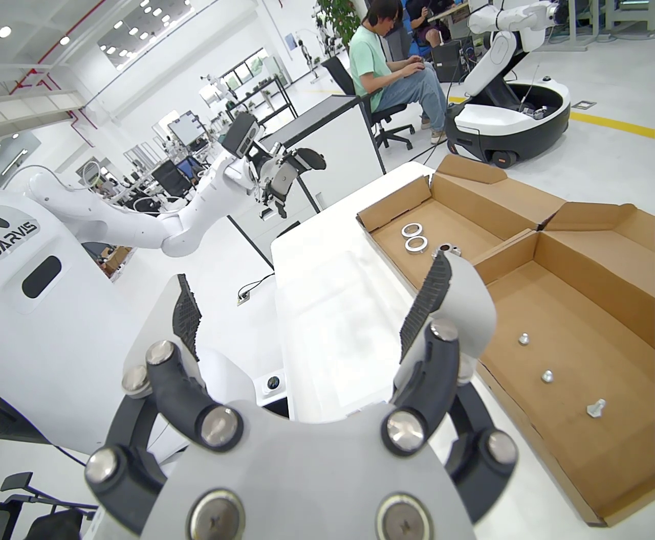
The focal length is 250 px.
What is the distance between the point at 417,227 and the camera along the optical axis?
613 millimetres

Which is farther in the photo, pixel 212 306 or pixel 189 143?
pixel 189 143

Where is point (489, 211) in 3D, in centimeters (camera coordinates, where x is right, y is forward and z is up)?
(36.4, 49.1, 10.1)

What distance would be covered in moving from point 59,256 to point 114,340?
14.4 centimetres

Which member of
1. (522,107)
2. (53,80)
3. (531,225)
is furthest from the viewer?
(53,80)

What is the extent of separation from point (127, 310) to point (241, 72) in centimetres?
602.4

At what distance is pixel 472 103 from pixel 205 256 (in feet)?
9.854

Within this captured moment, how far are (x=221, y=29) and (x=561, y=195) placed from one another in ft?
19.955

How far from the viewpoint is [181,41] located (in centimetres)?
447.9

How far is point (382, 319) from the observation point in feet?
1.610

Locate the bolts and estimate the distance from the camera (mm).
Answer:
[548, 376], 301 mm

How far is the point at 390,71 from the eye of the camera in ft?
6.150

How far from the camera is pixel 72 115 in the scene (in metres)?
4.731

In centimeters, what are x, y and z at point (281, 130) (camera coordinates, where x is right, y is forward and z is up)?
(-15.7, 116.8, 62.5)

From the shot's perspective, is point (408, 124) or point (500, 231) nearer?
point (500, 231)

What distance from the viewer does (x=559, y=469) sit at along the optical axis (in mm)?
217

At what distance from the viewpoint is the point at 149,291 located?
9.687 ft

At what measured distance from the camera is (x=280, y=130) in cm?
118.1
